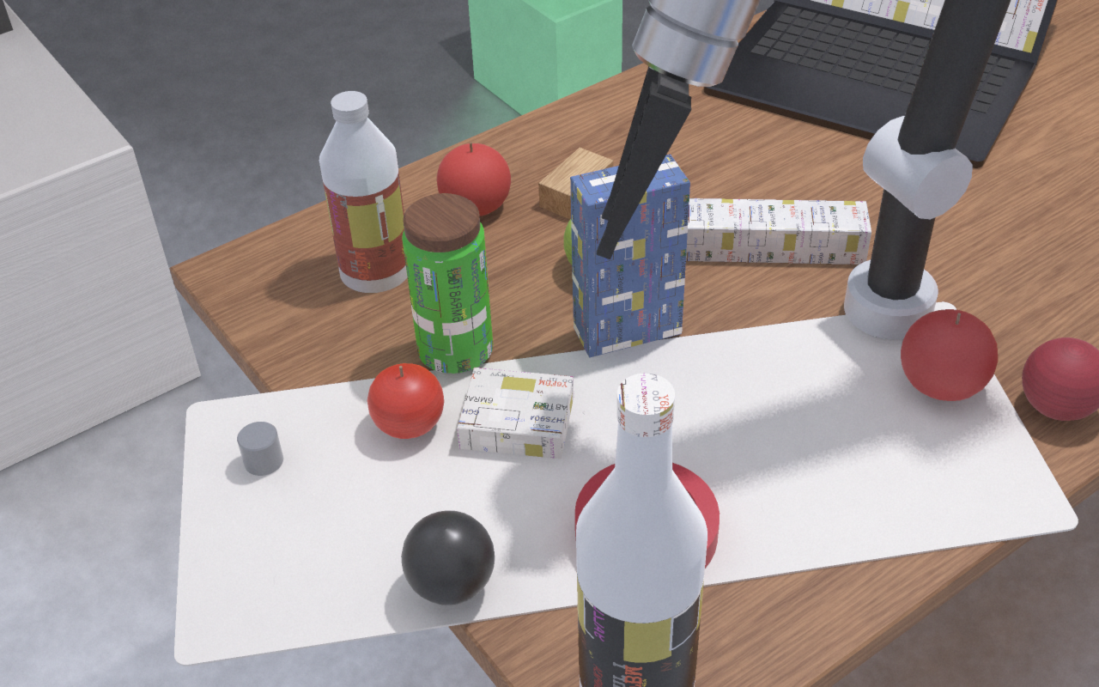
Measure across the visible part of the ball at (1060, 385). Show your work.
Actual size ~ 6.5 cm
Edges: (1060, 337), (1060, 420)
Apparent size = 420 - 337 = 83 px
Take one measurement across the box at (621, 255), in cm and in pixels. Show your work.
Actual size ~ 9.3 cm
Edges: (571, 257), (685, 254)
Apparent size = sqrt((685 - 571)**2 + (257 - 254)**2) = 114 px
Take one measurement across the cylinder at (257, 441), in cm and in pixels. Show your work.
Actual size ~ 4.2 cm
Edges: (253, 422), (266, 474)
Apparent size = sqrt((266 - 253)**2 + (474 - 422)**2) = 54 px
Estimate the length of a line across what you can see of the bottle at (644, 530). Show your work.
Actual size ~ 7.4 cm
Edges: (576, 530), (707, 530)
Apparent size = 707 - 576 = 131 px
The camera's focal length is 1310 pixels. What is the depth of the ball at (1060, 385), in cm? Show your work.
Depth = focal length * actual size / apparent size = 1310 * 6.5 / 83 = 102.6 cm
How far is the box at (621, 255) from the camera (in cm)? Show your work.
Depth = focal length * actual size / apparent size = 1310 * 9.3 / 114 = 106.9 cm
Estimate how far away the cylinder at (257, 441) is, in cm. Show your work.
Depth = focal length * actual size / apparent size = 1310 * 4.2 / 54 = 101.9 cm
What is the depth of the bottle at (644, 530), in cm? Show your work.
Depth = focal length * actual size / apparent size = 1310 * 7.4 / 131 = 74.0 cm
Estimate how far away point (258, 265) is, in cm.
123.4
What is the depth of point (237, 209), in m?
2.410
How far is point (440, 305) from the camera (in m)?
1.058
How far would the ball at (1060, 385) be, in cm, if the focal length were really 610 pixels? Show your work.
Depth = focal length * actual size / apparent size = 610 * 6.5 / 83 = 47.8 cm
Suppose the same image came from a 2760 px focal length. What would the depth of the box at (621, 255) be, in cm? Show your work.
Depth = focal length * actual size / apparent size = 2760 * 9.3 / 114 = 225.2 cm
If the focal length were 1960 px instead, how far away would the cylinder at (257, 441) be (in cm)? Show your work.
Depth = focal length * actual size / apparent size = 1960 * 4.2 / 54 = 152.4 cm
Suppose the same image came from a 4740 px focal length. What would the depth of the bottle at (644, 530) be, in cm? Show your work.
Depth = focal length * actual size / apparent size = 4740 * 7.4 / 131 = 267.8 cm
